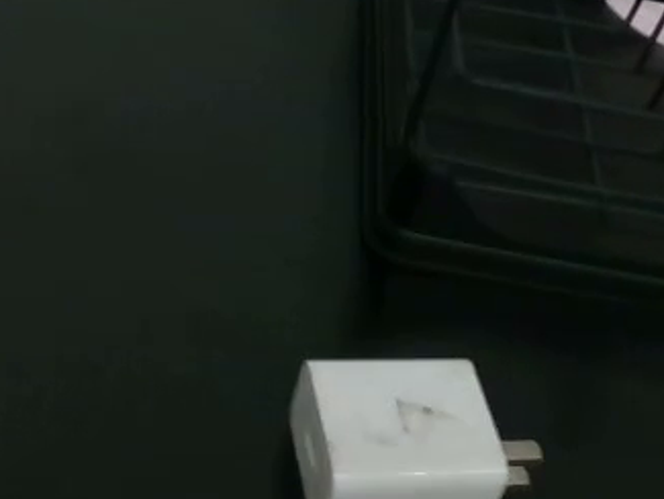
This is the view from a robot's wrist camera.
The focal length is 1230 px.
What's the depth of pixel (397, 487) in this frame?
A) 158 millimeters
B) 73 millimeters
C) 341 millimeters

C) 341 millimeters

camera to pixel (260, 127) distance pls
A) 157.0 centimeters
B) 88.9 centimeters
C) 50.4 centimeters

C) 50.4 centimeters

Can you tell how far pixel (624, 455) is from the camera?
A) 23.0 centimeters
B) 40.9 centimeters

B) 40.9 centimeters

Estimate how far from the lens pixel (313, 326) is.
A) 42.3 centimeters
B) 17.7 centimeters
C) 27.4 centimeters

A) 42.3 centimeters

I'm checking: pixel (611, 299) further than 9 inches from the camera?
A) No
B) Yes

B) Yes

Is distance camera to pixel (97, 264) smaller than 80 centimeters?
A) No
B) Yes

B) Yes

